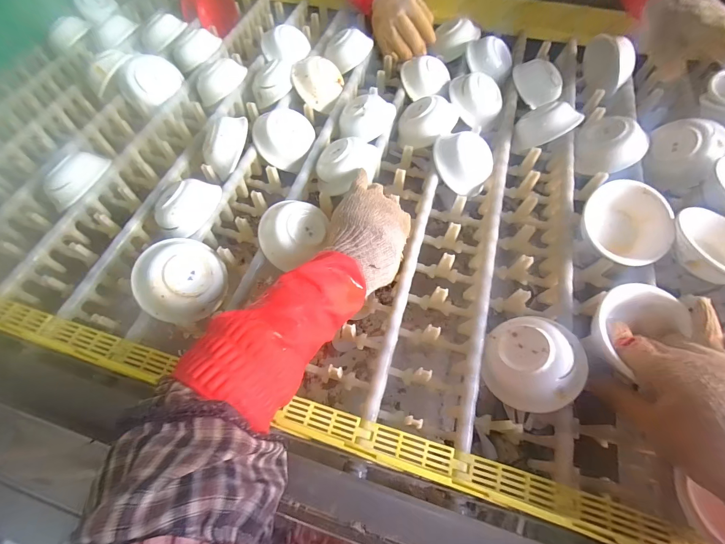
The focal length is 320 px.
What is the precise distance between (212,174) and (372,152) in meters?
0.270

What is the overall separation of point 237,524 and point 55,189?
22.22 inches

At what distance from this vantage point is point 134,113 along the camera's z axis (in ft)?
2.139

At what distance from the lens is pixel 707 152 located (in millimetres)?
482

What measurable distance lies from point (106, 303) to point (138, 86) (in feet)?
1.341

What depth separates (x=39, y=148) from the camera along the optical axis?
0.602m

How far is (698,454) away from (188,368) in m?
0.435

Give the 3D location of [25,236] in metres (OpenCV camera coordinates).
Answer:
(-0.560, -0.059, 0.537)

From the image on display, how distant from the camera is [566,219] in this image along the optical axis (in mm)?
482

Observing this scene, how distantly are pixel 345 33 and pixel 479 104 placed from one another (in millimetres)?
313

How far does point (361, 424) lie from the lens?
1.155 ft

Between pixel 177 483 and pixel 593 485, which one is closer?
pixel 177 483

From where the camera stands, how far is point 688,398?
11.28 inches

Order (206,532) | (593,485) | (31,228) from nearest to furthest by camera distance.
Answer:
(206,532)
(593,485)
(31,228)

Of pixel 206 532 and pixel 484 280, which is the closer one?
pixel 206 532

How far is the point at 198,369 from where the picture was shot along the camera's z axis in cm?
25.1

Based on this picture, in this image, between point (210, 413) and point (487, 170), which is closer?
point (210, 413)

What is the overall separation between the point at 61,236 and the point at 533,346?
670mm

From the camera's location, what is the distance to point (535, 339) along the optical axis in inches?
14.45

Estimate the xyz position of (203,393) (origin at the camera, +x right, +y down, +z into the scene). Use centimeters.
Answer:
(-11.9, 9.1, 24.2)

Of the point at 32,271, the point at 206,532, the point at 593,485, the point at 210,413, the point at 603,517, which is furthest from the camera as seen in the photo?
the point at 32,271

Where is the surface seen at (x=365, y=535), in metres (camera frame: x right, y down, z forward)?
(0.003, 0.238, 0.292)

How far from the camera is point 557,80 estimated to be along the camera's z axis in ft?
1.967
